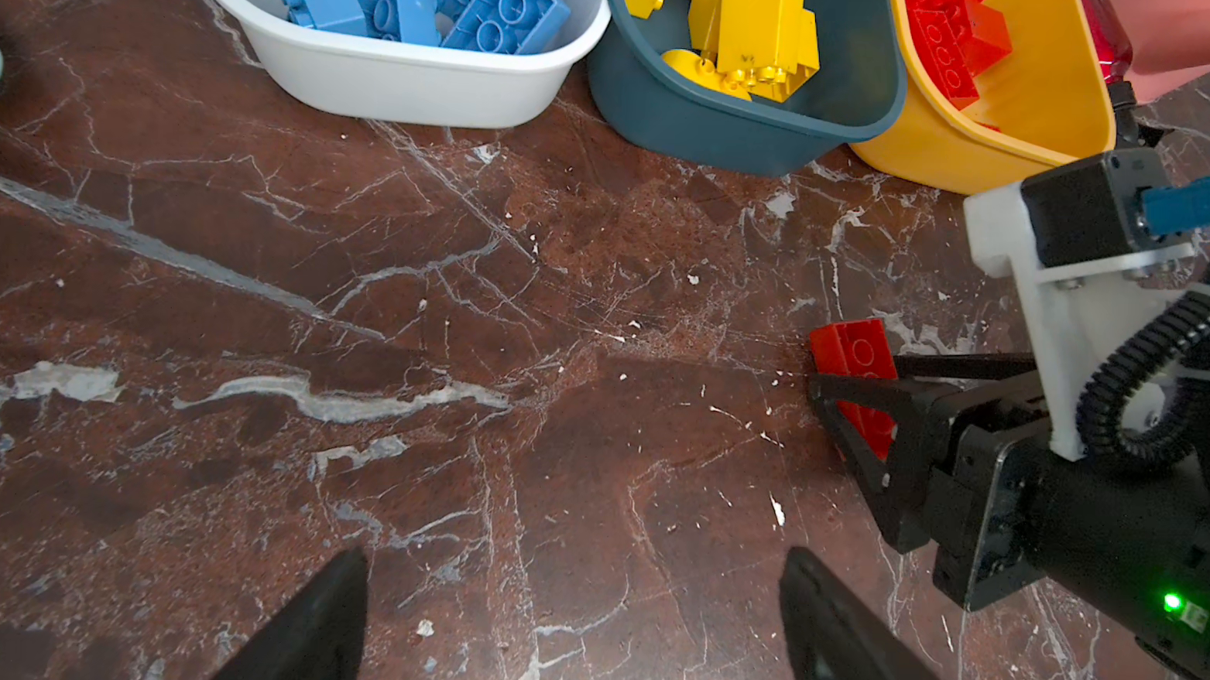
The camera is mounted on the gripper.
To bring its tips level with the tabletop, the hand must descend 13 centimetres.
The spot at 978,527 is 9 centimetres above the tabletop.
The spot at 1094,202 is 14 centimetres above the tabletop.
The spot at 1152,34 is 4 centimetres above the tabletop.
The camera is 23 centimetres above the tabletop.
